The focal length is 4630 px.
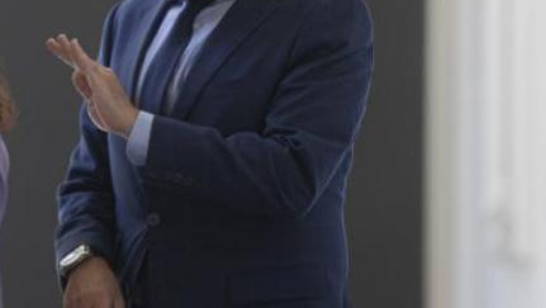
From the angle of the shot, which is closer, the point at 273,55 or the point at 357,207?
the point at 273,55

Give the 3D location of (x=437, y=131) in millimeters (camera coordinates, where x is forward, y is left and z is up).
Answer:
(21550, -766, 106)

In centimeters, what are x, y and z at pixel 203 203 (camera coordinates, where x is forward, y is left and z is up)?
(752, 11, -8)

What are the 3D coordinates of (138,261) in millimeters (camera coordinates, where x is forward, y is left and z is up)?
(7618, 221, -177)

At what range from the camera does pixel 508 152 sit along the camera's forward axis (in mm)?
18741

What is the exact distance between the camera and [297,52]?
751cm

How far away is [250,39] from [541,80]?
30.9 feet

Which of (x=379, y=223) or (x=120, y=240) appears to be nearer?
(x=120, y=240)

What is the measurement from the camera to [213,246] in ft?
24.7

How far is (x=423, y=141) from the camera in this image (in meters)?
21.6

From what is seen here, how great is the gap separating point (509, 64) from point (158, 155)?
11.4 metres

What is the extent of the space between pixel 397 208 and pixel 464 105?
0.94m

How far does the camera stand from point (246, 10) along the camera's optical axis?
25.1ft

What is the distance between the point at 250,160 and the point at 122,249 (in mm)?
558

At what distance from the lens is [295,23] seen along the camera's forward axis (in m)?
7.56

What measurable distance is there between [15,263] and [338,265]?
46.5 feet

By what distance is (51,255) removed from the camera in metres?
21.6

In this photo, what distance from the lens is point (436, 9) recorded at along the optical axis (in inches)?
848

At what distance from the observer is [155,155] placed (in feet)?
23.8

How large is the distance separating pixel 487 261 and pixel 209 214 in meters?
12.0

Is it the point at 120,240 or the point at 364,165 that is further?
the point at 364,165
